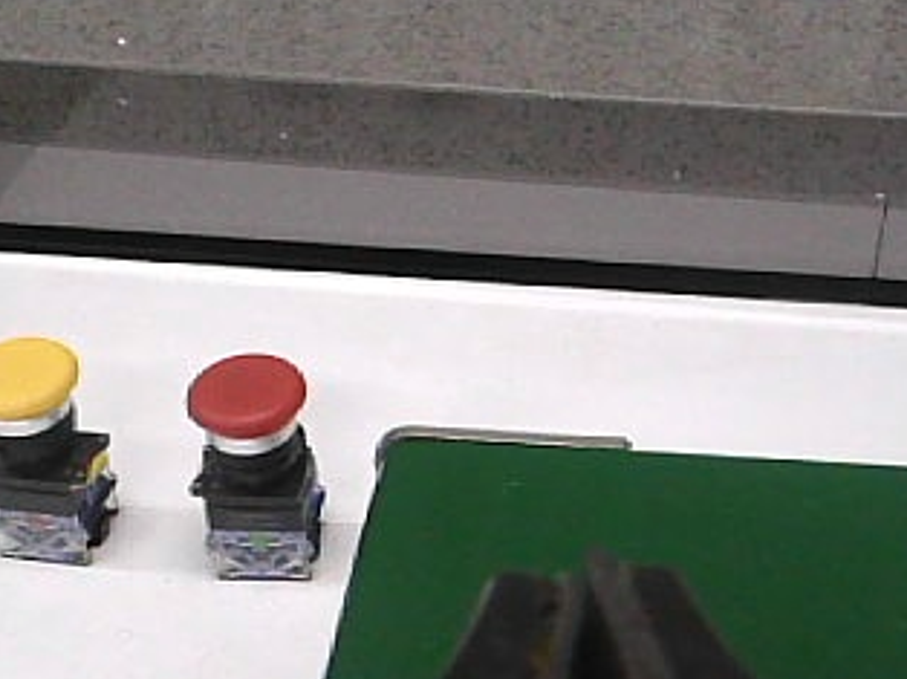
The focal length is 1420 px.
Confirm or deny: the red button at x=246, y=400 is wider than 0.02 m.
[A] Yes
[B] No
A
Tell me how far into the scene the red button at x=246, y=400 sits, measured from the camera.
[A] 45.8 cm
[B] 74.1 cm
A
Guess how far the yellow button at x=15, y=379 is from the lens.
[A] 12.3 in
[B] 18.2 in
B
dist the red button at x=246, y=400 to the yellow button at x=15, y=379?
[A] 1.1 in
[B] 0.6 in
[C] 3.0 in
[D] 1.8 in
C
